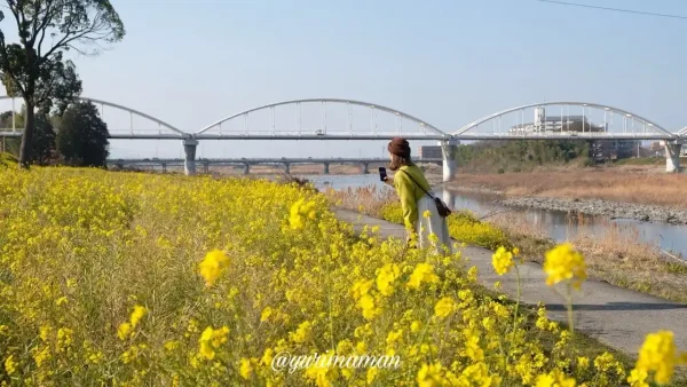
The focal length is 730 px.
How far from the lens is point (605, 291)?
251 inches

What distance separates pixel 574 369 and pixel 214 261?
235 centimetres

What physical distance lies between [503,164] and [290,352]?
260ft

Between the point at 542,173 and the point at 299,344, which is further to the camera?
the point at 542,173

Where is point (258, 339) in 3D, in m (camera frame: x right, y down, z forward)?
(-0.34, 0.58, 2.90)

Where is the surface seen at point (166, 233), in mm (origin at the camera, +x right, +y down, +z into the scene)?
(-1419, 317, 5891)

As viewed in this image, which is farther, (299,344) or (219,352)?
(299,344)

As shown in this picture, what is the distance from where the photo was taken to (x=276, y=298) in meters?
3.77

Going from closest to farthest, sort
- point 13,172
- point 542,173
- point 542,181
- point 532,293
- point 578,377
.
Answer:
1. point 578,377
2. point 532,293
3. point 13,172
4. point 542,181
5. point 542,173

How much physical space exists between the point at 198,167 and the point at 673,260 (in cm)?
6868

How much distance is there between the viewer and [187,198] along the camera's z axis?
9477 mm

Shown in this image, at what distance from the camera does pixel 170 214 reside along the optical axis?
24.9ft

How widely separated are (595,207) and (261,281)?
3437 centimetres

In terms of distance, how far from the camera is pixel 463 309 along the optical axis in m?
3.85

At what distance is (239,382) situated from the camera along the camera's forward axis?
2.33 meters

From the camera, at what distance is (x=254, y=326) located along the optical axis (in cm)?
301

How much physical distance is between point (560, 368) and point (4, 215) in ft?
20.7

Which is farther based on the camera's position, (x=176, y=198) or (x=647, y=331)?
(x=176, y=198)

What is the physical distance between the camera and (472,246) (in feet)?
31.1

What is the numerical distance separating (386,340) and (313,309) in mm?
1227

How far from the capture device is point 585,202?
130 ft

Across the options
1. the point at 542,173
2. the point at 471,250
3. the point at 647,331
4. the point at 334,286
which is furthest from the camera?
the point at 542,173

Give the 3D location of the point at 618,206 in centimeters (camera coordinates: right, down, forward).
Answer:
(1339, 64, 3572)
